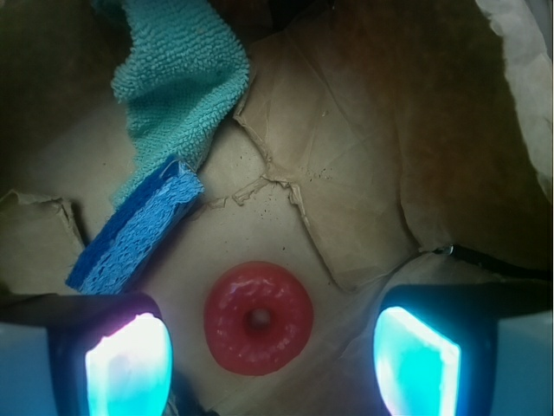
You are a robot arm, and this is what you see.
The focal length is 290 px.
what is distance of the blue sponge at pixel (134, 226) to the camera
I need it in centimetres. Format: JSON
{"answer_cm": 12}
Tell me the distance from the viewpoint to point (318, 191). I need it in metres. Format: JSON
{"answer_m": 0.16}
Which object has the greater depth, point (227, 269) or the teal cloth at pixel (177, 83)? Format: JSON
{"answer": "point (227, 269)"}
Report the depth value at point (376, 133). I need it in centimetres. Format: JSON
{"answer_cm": 16}
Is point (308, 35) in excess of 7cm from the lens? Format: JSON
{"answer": true}
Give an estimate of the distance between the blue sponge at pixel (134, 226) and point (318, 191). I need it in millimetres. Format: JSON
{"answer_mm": 99}
